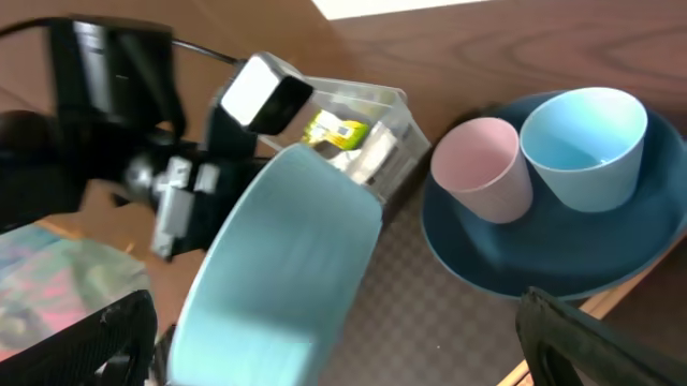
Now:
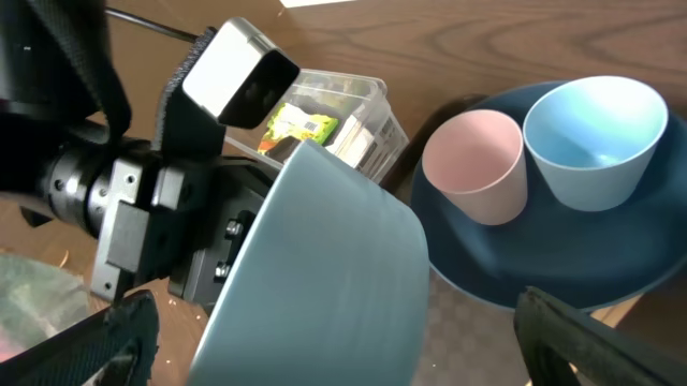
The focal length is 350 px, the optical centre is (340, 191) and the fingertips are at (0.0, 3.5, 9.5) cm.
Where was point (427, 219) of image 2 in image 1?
[438, 216]
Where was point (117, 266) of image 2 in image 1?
[170, 233]
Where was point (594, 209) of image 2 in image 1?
[593, 210]
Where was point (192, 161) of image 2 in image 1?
[226, 159]
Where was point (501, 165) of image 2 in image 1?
[500, 167]
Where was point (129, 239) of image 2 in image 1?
[178, 214]
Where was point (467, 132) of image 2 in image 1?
[472, 137]
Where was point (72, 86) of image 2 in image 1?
[148, 103]
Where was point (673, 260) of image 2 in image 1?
[661, 252]
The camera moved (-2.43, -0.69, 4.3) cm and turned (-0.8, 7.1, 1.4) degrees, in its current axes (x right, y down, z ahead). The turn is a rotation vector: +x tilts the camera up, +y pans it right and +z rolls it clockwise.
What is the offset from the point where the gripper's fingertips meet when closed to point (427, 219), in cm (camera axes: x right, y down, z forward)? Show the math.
Same point in image 1: (438, 216)
Lens distortion: small
With the camera's turn undone = (438, 216) rotated by (0.8, -7.1, -1.4) degrees = (393, 209)
Disparity in x = 393 − 427 = -34 px
Pixels from centre = 393 − 340 = 53 px
Depth = (focal length × move right − pixels from centre × move ahead) / disparity = (350 × (-2.43) − 53 × 4.3) / (-34) = (-850.5 − 227.9) / (-34) = -1078.4 / (-34) = 31.7 cm
Right of the camera = (x − centre x) × depth / focal length = (427 − 340) × 31.7 / 350 = 7.9 cm
Down from the camera = (y − centre y) × depth / focal length = (219 − 191) × 31.7 / 350 = 2.5 cm
Offset = (right, down, depth) − fingertips = (7.9, 2.5, 31.7) − (0.0, 3.5, 9.5) = (7.9, -1.0, 22.2) cm
Between the fingers? no
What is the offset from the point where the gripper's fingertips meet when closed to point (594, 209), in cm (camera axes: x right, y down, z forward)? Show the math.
Same point in image 1: (593, 210)
Lens distortion: small
With the camera's turn undone = (593, 210) rotated by (0.8, -7.1, -1.4) degrees = (532, 199)
Disparity in x = 532 − 594 = -62 px
Pixels from centre = 532 − 340 = 192 px
Depth = (focal length × move right − pixels from centre × move ahead) / disparity = (350 × (-2.43) − 192 × 4.3) / (-62) = (-850.5 − 825.6) / (-62) = -1676.1 / (-62) = 27.0 cm
Right of the camera ≈ 19.8 cm
Down from the camera ≈ 1.4 cm
Offset = (right, down, depth) − fingertips = (19.8, 1.4, 27.0) − (0.0, 3.5, 9.5) = (19.8, -2.1, 17.5) cm
Between the fingers? no
